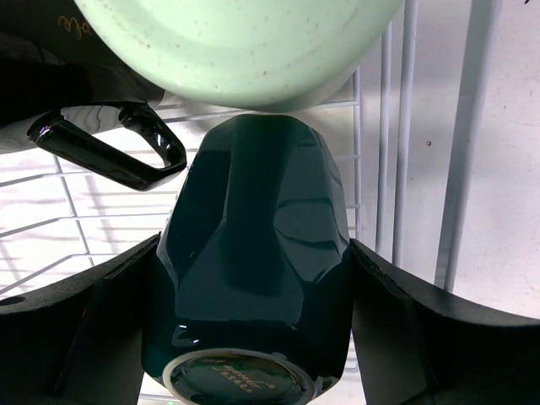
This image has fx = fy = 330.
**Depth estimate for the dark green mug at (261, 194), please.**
about 10.8 cm

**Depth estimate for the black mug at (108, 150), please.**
about 12.4 cm

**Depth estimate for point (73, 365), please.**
about 7.6 cm

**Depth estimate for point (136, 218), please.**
about 24.5 cm

